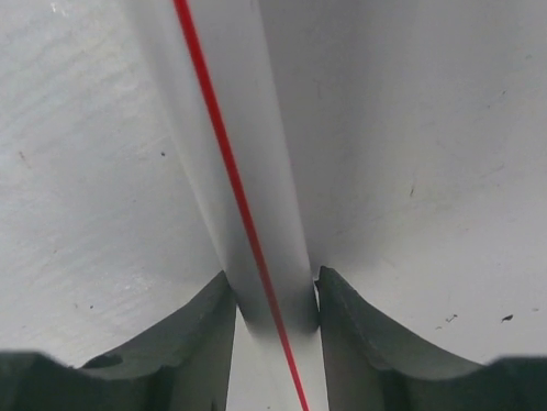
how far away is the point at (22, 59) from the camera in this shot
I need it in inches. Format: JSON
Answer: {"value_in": 4}
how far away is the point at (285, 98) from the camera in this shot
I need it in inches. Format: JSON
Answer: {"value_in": 4}
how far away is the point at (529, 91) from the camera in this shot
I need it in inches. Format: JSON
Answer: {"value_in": 5}
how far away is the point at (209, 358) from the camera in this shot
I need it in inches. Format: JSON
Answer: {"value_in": 4}
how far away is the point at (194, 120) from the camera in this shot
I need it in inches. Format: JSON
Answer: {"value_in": 4}
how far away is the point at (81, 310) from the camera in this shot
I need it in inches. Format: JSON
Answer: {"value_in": 6}
